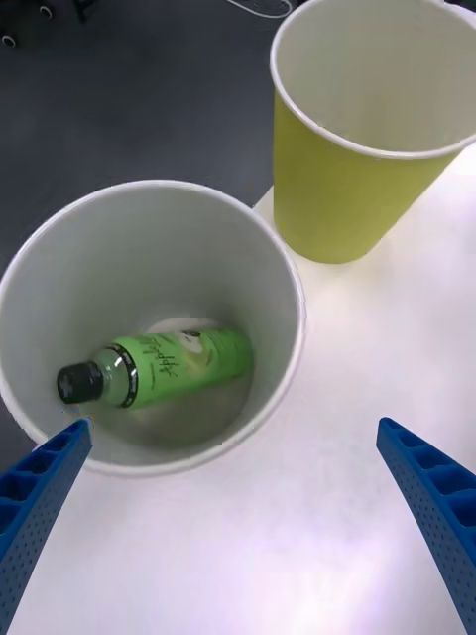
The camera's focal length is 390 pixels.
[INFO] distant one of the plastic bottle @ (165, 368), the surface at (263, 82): The surface at (263, 82)
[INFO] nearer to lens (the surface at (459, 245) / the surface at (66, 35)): The surface at (459, 245)
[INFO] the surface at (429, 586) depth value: 15.7 inches
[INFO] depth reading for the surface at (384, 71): 16.8 inches
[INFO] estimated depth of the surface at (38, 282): 11.2 inches
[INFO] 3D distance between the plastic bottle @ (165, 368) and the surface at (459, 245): 17.5 inches
